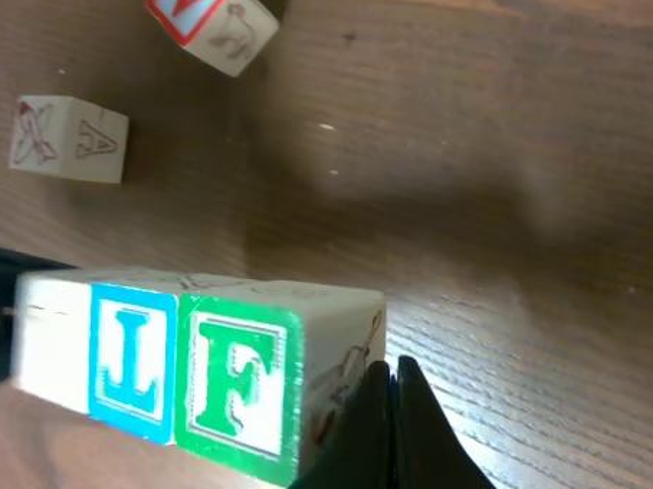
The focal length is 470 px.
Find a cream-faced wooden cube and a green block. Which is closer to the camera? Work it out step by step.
Cream-faced wooden cube: pixel (69, 131), depth ≈ 17.9 cm
Green block: pixel (238, 337), depth ≈ 8.0 cm
Compare the depths: 8.0 < 17.9
Closer to the camera: green block
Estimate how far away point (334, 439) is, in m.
0.06
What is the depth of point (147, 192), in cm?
20.0
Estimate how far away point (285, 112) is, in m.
0.18
